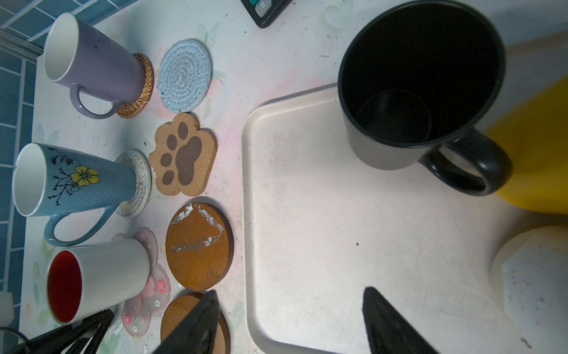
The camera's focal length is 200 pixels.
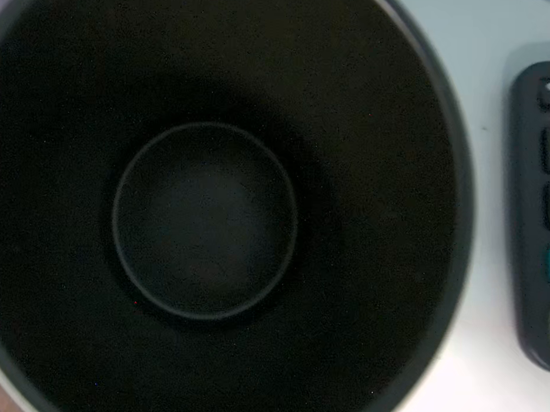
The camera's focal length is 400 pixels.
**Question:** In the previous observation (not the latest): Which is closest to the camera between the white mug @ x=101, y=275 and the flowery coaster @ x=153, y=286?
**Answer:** The white mug

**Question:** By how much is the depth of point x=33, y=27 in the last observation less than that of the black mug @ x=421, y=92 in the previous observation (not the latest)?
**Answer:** 0.122 m

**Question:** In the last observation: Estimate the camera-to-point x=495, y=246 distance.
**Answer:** 0.195 m

